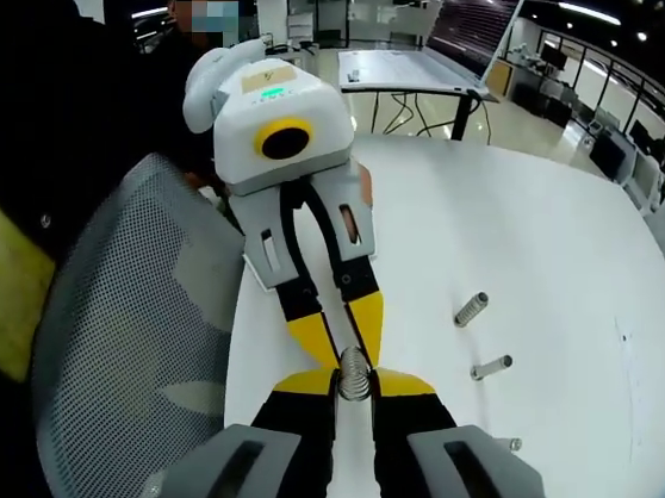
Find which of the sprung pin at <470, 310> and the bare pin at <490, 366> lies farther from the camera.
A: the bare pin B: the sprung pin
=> B
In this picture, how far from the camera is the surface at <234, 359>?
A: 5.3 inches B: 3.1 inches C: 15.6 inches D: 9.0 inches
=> D
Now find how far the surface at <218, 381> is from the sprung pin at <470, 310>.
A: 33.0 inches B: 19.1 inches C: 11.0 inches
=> C
